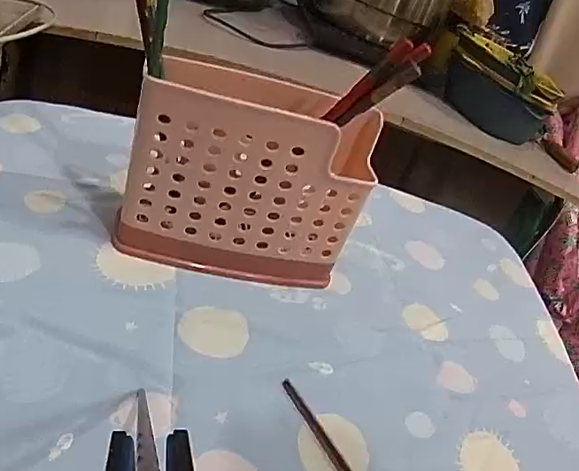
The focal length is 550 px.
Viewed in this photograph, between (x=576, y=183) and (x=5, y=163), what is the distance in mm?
1045

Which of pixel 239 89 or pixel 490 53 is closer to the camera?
pixel 239 89

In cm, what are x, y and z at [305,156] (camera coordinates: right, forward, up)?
(1.3, 38.3, 5.6)

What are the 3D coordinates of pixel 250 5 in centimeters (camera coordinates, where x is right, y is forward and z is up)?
(-5.9, 105.5, 47.3)

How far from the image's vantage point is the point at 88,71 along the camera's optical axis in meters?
0.847

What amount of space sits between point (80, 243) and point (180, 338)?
0.116 metres

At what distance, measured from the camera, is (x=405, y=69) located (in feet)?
1.126

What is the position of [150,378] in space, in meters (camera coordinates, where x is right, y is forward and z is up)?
(-0.086, 0.326, -0.090)

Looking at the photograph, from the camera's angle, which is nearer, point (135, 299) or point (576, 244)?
point (135, 299)

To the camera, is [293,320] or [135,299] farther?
[293,320]

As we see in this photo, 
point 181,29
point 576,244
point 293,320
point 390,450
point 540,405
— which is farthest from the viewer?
point 576,244

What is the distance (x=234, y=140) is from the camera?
0.367m

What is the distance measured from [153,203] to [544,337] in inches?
17.00

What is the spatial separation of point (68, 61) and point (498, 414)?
31.78 inches

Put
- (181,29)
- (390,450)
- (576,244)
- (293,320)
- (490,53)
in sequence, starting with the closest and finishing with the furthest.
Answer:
(390,450)
(293,320)
(181,29)
(490,53)
(576,244)

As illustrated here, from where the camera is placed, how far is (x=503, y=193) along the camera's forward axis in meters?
1.070

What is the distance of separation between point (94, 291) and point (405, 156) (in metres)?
0.755

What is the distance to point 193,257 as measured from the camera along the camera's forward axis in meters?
0.422

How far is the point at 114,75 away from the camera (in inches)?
33.75

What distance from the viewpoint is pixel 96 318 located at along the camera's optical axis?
13.64 inches

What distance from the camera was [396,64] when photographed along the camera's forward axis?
346 mm

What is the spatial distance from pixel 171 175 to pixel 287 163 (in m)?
0.083

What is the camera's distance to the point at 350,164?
455mm
